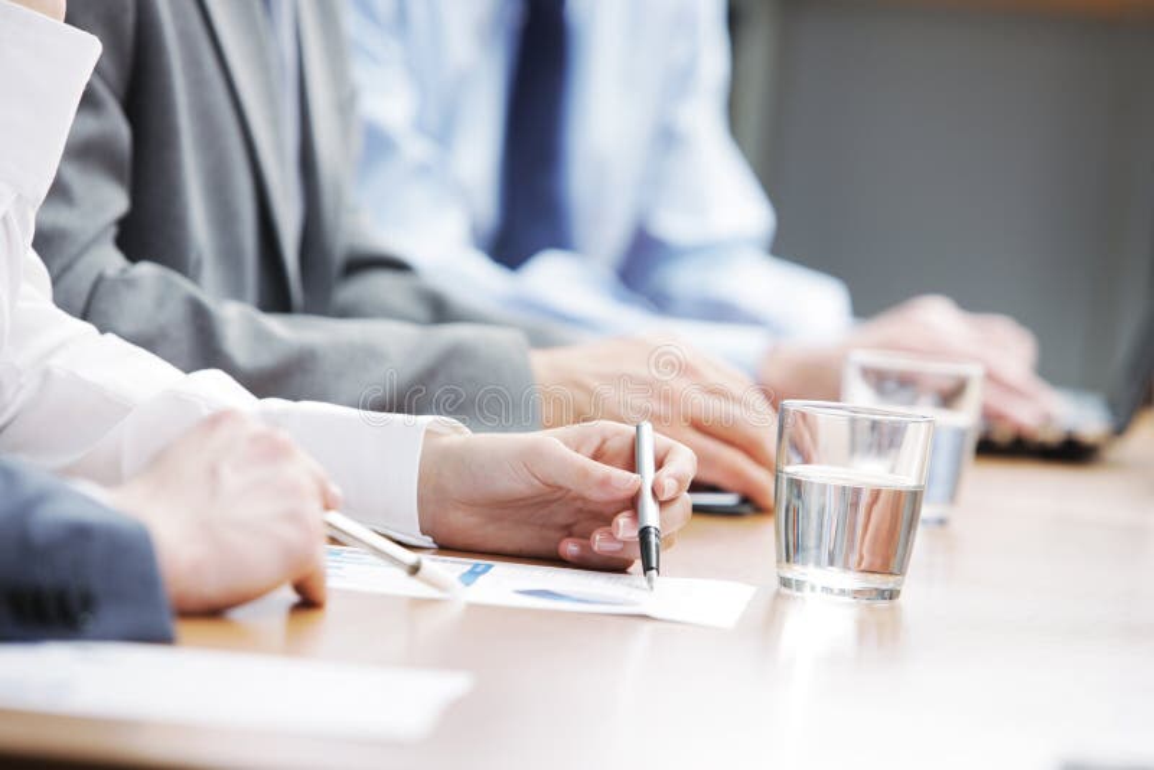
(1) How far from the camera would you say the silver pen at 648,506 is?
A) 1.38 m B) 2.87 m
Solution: A
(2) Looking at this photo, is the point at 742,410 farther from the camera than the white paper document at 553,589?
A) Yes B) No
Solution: A
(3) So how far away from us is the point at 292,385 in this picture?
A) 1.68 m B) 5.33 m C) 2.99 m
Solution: A
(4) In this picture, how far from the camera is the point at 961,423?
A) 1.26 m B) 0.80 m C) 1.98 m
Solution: C
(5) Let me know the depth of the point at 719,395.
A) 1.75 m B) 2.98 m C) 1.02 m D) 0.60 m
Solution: A
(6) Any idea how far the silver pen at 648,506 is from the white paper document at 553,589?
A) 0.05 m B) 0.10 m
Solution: B
